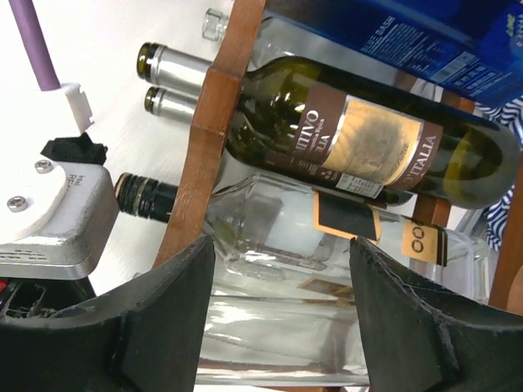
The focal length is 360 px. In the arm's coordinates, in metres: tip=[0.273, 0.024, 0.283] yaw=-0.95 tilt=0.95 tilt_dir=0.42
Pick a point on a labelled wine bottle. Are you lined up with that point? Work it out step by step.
Labelled wine bottle: at (330, 117)
Going straight down, the gripper lands at: (243, 232)
Gap right in the picture ≈ 0.058 m
Gap up in the picture ≈ 0.079 m
Picture right, in the arm's axes = (cos(yaw), sin(yaw)) = (cos(-0.95), sin(-0.95)) = (0.582, -0.813)
Picture up, in the arm's axes = (-sin(yaw), cos(yaw)) = (0.813, 0.582)
Move = gap right * picture right + gap up * picture up = 0.058 * (0.582, -0.813) + 0.079 * (0.813, 0.582) = (0.098, -0.001) m
New position = tip + move = (0.273, 0.024) + (0.098, -0.001) = (0.371, 0.023) m
Length of the move = sqrt(0.098^2 + (-0.001)^2) = 0.098 m
Lined up (within 0.02 m)? 0.098 >= 0.02, so no
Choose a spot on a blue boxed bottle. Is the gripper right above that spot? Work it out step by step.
Blue boxed bottle: at (468, 44)
Going straight down, the gripper lands at: (243, 232)
Gap right in the picture ≈ 0.165 m
Gap up in the picture ≈ 0.139 m
Picture right, in the arm's axes = (cos(yaw), sin(yaw)) = (cos(-0.95), sin(-0.95)) = (0.582, -0.813)
Picture up, in the arm's axes = (-sin(yaw), cos(yaw)) = (0.813, 0.582)
Move = gap right * picture right + gap up * picture up = 0.165 * (0.582, -0.813) + 0.139 * (0.813, 0.582) = (0.209, -0.053) m
New position = tip + move = (0.273, 0.024) + (0.209, -0.053) = (0.482, -0.029) m
Length of the move = sqrt(0.209^2 + (-0.053)^2) = 0.216 m
Lined up (within 0.02 m)? 0.216 >= 0.02, so no
